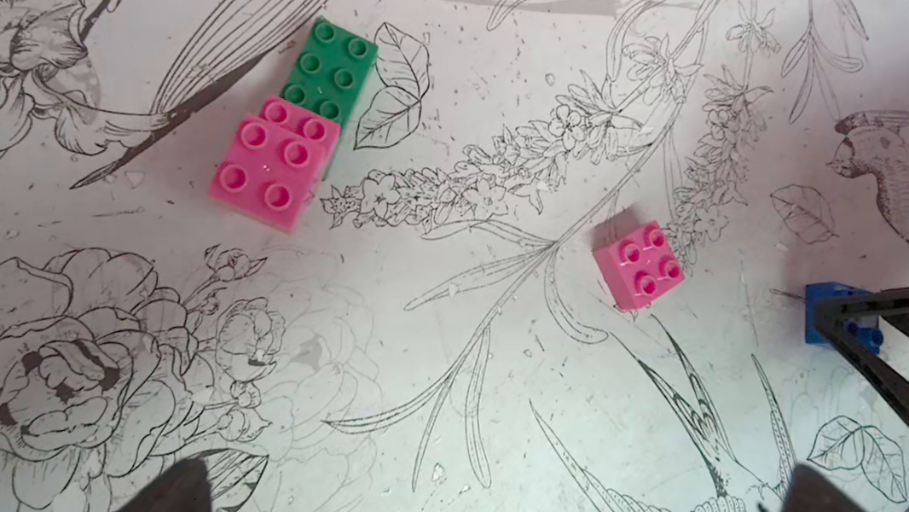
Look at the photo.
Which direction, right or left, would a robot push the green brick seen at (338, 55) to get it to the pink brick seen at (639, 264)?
right
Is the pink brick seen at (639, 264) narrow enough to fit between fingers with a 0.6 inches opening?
Nope
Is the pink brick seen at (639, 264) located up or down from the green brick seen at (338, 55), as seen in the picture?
down
